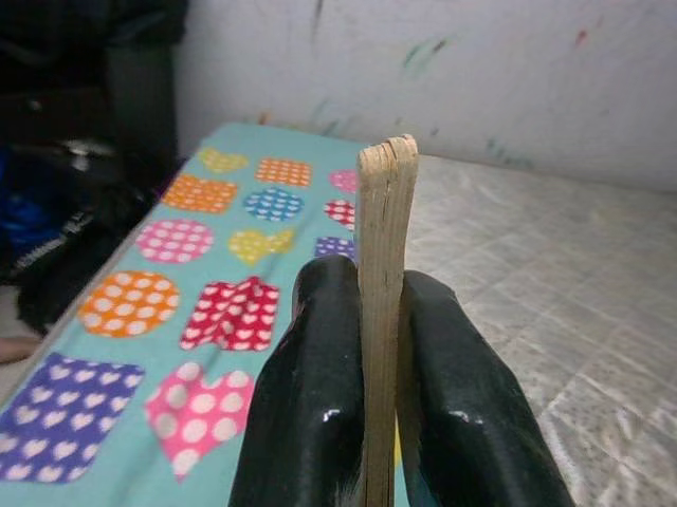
[INFO] lens-to-spot at x=530, y=203 distance: 1127 millimeters
[INFO] 3D distance between the spot at x=348, y=120 and the spot at x=217, y=152: 431 millimeters
[INFO] nearer item, the spot at x=217, y=152 vs the spot at x=350, y=298: the spot at x=350, y=298
